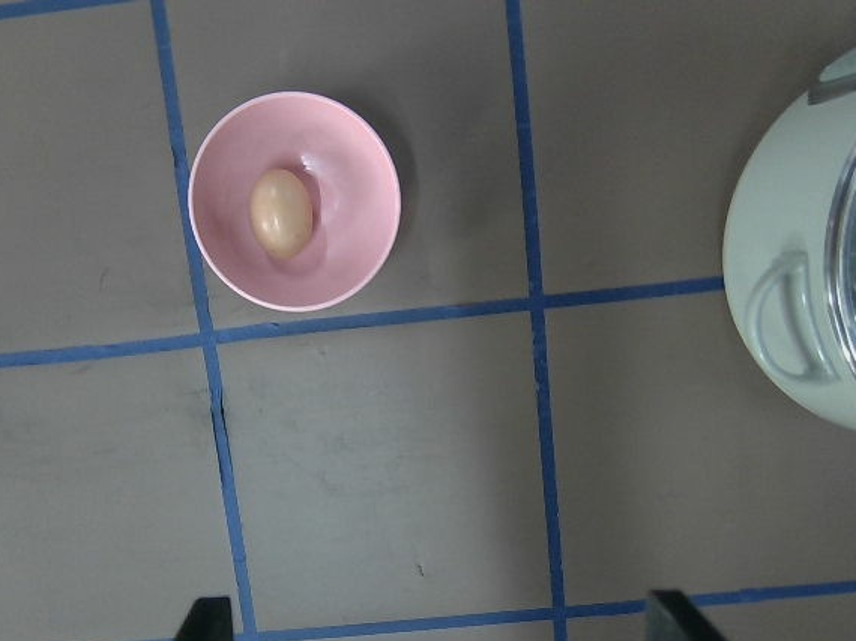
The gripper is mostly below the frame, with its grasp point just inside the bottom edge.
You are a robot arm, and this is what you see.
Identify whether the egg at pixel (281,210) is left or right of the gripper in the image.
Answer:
Left.
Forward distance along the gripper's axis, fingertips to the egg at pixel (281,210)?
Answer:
0.320 meters.
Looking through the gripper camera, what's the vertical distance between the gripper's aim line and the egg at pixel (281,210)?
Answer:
Up by 0.126 meters.
